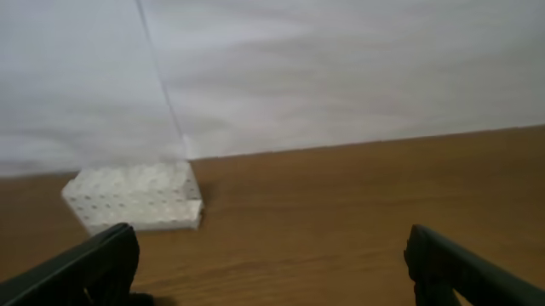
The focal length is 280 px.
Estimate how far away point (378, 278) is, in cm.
33.4
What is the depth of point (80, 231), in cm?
45.9
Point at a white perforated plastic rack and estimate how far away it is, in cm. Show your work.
Position in the image: (145, 195)
Edge pixels: (67, 202), (199, 194)
Size in pixels = sqrt((199 - 67)^2 + (202 - 194)^2) = 132 px
Physical size ≈ 19.3 cm
Depth = focal length * physical size / size in pixels = 280 * 19.3 / 132 = 40.9 cm
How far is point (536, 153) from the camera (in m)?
0.49
